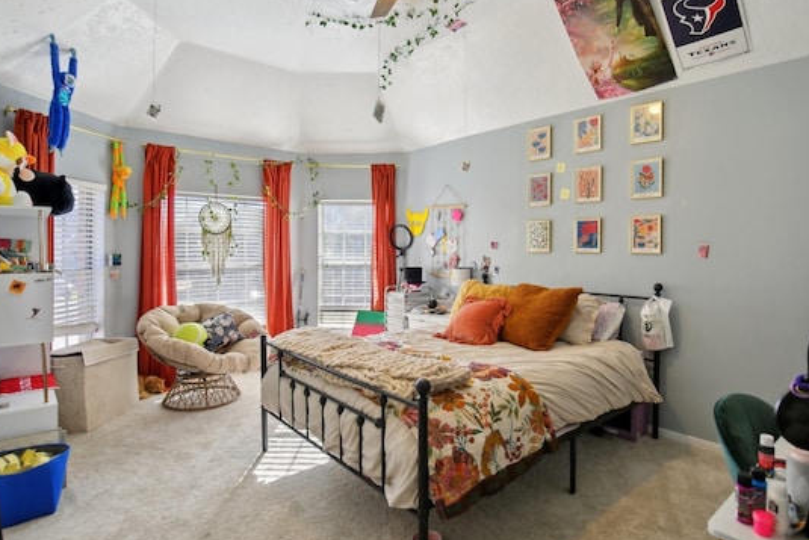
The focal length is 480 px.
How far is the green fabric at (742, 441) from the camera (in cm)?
164.3
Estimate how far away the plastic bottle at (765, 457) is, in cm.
124.8
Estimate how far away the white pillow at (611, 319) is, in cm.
349.2
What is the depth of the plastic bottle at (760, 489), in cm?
114.5
